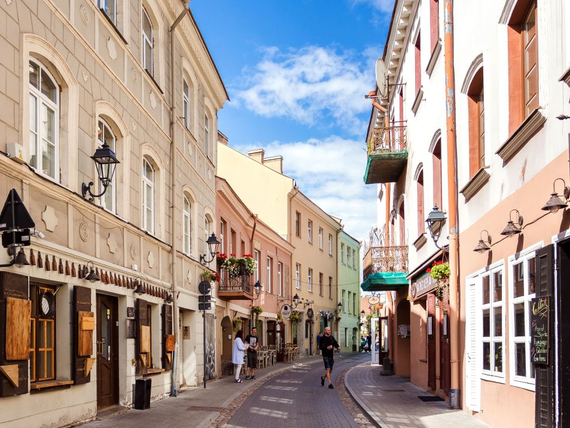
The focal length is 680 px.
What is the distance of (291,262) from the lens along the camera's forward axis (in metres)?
38.3

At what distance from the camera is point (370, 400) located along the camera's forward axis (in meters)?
14.6

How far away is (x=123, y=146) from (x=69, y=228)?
3238 millimetres

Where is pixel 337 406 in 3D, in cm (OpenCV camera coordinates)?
(109, 404, 1417)

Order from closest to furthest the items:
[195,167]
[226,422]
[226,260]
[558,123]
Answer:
[558,123], [226,422], [195,167], [226,260]

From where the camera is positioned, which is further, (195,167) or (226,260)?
(226,260)

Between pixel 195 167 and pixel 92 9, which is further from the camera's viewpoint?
pixel 195 167

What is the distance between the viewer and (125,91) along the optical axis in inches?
528

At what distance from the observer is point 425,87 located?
1651 centimetres

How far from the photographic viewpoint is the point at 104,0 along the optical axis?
12.8 m

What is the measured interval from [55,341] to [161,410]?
326cm

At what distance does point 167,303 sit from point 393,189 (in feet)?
34.6

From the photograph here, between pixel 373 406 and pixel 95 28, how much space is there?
8.78 metres

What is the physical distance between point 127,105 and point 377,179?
35.8ft

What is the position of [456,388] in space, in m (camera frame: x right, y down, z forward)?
(3.19, 3.26, 12.66)

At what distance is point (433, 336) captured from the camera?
638 inches

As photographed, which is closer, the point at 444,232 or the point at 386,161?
the point at 444,232

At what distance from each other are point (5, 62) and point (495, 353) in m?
8.11

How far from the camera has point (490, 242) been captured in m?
10.6

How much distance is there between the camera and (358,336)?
2188 inches

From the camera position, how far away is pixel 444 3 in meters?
13.8

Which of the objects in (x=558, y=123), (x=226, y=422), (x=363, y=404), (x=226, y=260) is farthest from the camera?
(x=226, y=260)

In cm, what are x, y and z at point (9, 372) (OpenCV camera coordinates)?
(-330, 190, 805)
